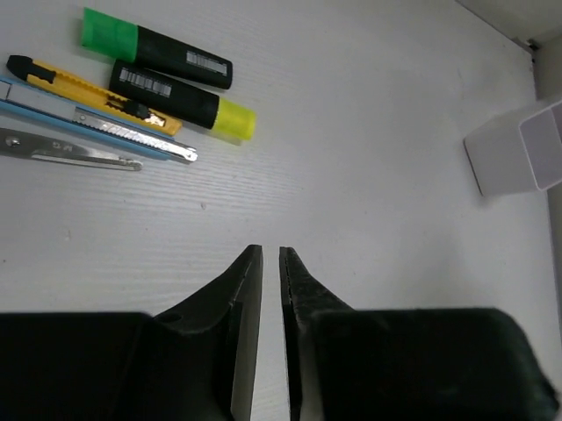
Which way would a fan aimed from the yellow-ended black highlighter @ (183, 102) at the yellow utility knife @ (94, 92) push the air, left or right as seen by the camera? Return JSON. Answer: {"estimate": "left"}
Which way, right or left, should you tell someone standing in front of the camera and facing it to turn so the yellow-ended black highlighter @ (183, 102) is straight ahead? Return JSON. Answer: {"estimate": "right"}
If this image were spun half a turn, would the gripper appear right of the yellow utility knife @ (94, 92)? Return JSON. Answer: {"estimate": "no"}
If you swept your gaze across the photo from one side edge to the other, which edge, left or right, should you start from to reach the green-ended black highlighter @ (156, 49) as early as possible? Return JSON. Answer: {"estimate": "left"}
